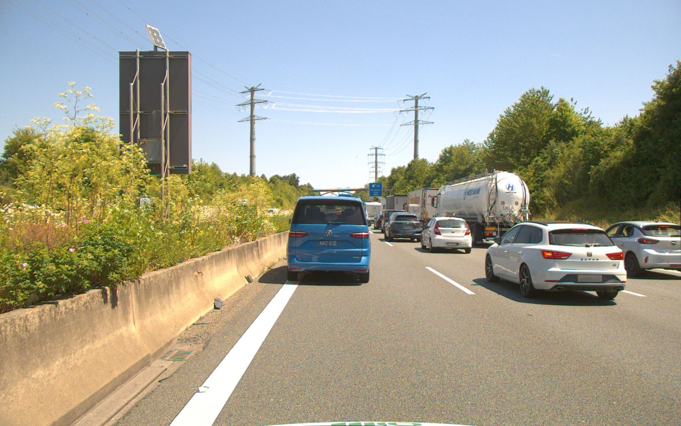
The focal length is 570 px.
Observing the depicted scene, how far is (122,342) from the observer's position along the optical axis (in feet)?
18.3

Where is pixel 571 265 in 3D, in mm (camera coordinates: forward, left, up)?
(10136, -3988, -943)

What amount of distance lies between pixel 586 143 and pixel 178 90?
4385cm

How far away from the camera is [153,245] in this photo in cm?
725

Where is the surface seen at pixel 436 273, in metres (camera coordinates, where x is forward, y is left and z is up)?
(15.40, -2.44, -1.64)

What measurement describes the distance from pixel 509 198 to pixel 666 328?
21.3 metres

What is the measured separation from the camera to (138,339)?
592 cm

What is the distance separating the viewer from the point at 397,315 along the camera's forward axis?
29.5 ft

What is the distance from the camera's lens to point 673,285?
13.3 meters

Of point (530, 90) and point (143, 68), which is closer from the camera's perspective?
point (143, 68)

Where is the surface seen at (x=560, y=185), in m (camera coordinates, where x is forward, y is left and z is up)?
(54.82, -20.51, 2.24)

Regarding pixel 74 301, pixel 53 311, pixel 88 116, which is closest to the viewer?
pixel 53 311

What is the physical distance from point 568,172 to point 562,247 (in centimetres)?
4658

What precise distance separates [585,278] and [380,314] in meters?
3.85

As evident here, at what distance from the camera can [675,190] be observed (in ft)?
112

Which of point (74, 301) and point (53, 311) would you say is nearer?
point (53, 311)

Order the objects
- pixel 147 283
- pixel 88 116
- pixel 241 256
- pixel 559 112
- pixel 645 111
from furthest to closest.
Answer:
1. pixel 559 112
2. pixel 645 111
3. pixel 241 256
4. pixel 147 283
5. pixel 88 116

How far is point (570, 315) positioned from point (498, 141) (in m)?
66.0

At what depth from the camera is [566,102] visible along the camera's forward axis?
6739cm

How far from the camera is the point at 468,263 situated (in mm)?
18842

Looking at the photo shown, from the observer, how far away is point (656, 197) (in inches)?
1381

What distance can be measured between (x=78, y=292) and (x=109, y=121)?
72.7 inches
